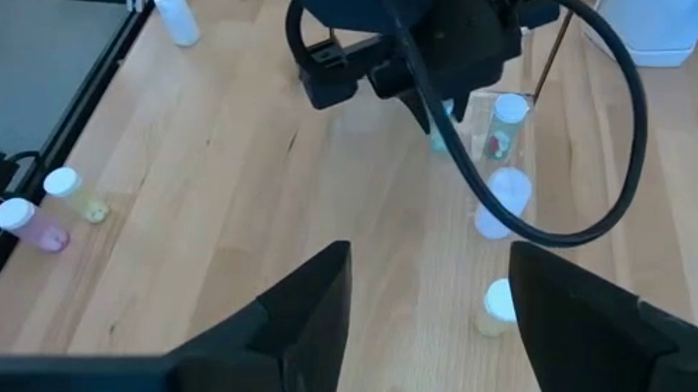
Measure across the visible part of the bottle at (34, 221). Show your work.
Physical size ≈ 2.8 cm
Opposite edges: (24, 239), (41, 210)
Apparent size = √((41 - 24)² + (239 - 210)²) = 34 px
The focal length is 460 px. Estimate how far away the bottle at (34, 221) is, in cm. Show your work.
Distance from the camera = focal length × physical size / apparent size = 460 × 2.8 / 34 = 37.9 cm
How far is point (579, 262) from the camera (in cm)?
41.4
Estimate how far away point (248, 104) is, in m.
0.512
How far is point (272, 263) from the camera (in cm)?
41.3
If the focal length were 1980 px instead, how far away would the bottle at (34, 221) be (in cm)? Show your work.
Distance from the camera = focal length × physical size / apparent size = 1980 × 2.8 / 34 = 163.1 cm
